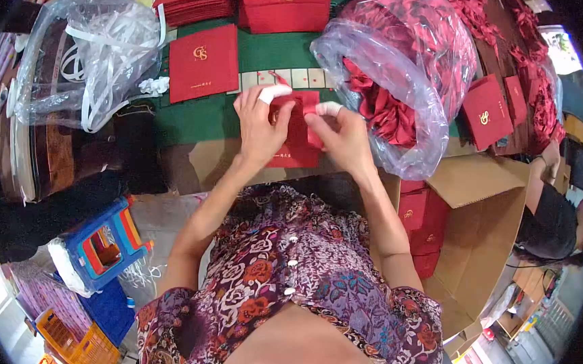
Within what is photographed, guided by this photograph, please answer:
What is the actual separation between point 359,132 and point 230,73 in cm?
24.9

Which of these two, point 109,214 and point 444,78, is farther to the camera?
point 109,214

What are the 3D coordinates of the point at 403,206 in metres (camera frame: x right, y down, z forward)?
(0.373, 0.080, 0.621)

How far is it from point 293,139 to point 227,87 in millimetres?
155

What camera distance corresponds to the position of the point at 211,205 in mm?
331

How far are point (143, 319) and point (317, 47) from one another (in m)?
0.519

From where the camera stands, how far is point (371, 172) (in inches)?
11.34

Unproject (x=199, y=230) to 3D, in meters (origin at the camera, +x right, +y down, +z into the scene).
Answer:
(-0.158, 0.084, 0.331)

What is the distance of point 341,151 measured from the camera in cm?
28.5

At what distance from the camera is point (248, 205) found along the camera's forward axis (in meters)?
0.481

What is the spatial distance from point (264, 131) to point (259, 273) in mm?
192

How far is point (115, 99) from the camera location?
24.3 cm

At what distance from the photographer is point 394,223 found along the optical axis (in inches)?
13.08

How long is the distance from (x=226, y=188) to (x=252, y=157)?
0.069 metres

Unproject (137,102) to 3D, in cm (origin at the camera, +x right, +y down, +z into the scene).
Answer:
(-33.9, -18.0, 34.7)

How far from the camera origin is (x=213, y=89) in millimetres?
342

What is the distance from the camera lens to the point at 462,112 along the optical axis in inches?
14.33

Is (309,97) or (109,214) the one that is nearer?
(309,97)

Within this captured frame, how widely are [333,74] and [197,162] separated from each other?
0.313 m

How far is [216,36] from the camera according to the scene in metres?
0.311
